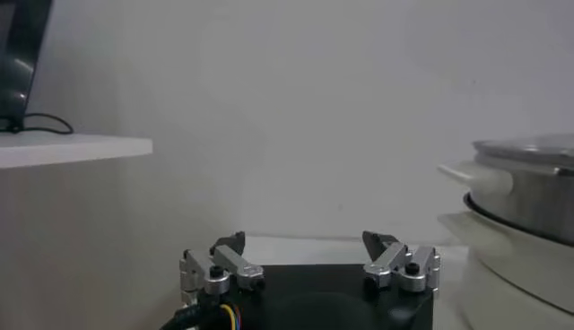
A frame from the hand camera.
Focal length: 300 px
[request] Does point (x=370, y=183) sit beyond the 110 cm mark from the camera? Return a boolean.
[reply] False
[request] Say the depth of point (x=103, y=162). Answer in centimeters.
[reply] 63.6 cm
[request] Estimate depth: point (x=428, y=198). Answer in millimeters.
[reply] 600 mm
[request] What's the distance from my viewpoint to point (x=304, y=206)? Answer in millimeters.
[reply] 622 mm
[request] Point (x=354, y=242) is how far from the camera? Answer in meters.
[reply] 0.605 m
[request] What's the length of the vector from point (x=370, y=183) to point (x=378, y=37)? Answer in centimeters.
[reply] 28.4 cm
